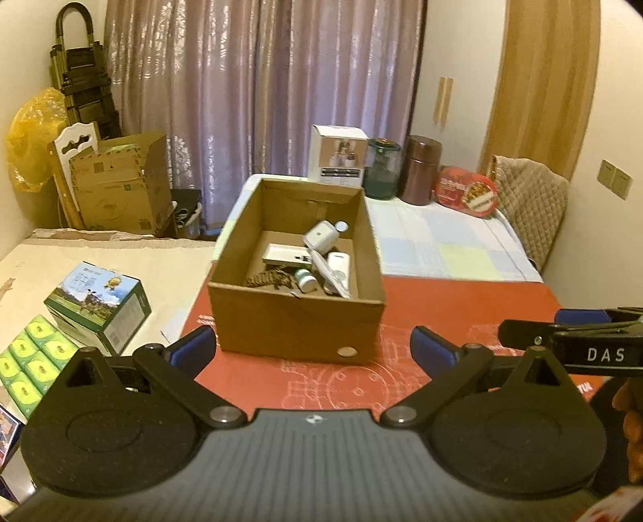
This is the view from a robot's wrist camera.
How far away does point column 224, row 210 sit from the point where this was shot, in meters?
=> 1.906
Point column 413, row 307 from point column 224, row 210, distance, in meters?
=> 1.638
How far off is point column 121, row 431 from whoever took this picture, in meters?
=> 0.046
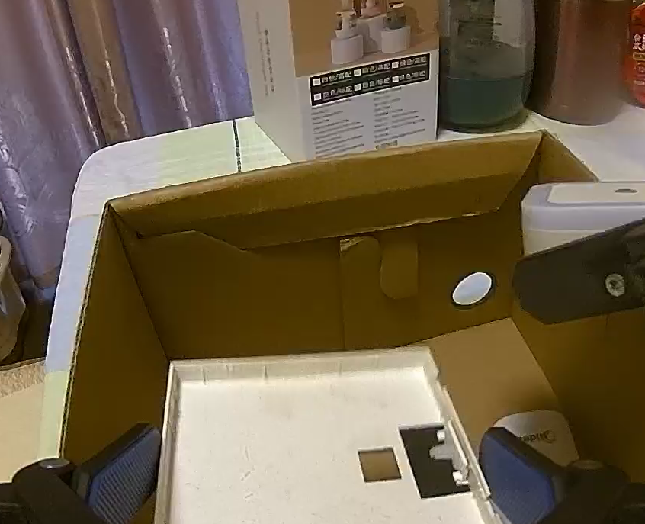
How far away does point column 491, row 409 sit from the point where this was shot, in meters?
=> 0.287
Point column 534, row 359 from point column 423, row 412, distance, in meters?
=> 0.173
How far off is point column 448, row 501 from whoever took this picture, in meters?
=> 0.139
